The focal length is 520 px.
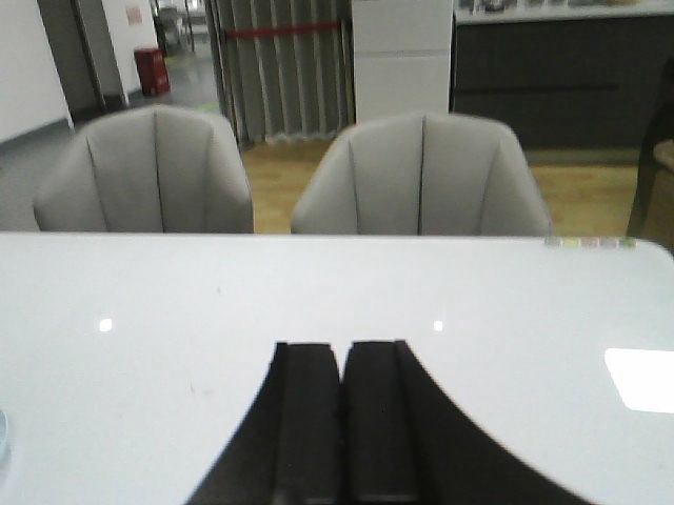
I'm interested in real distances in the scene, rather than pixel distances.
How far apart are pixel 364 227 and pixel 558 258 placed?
0.38 meters

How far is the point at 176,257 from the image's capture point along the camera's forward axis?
871 mm

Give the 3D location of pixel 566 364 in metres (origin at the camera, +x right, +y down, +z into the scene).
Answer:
(0.263, 0.140, 0.590)

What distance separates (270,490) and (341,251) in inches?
30.84

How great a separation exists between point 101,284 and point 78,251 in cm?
14.6

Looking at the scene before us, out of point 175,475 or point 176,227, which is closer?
point 175,475

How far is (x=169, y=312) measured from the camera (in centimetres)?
72.5

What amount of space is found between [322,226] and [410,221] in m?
0.18

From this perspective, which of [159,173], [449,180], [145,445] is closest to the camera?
[145,445]

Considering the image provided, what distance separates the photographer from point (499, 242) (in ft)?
2.81

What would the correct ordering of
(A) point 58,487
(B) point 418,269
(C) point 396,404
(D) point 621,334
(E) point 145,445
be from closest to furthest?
(C) point 396,404 < (A) point 58,487 < (E) point 145,445 < (D) point 621,334 < (B) point 418,269

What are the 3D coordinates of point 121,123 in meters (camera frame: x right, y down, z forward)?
(-0.489, -0.270, 1.206)

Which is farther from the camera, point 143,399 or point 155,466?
point 143,399

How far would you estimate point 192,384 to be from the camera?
59.4 centimetres

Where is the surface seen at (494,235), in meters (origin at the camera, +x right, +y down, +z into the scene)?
(0.302, -0.010, 0.975)

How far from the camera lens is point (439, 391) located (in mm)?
96

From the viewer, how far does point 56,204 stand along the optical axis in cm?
114.6

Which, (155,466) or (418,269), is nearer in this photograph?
(155,466)

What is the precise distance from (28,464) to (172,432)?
5.31 inches

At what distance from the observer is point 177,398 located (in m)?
0.58

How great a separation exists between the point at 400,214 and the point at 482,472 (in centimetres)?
98.9

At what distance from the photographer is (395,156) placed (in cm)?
103.7

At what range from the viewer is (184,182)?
47.58 inches
